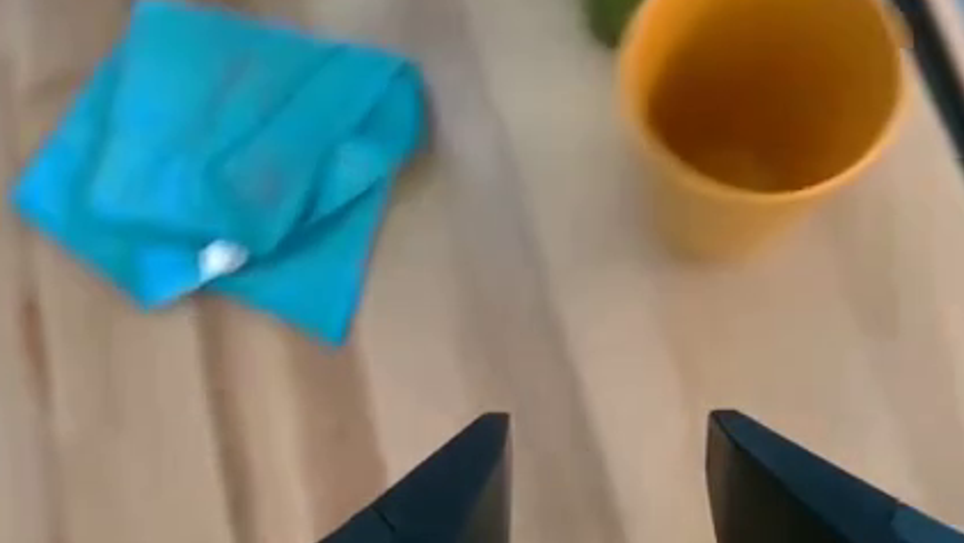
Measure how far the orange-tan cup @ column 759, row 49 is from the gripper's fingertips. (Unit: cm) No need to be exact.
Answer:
Roughly 21 cm.
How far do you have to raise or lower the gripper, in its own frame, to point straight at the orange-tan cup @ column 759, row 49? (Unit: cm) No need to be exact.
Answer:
Up by 5 cm.
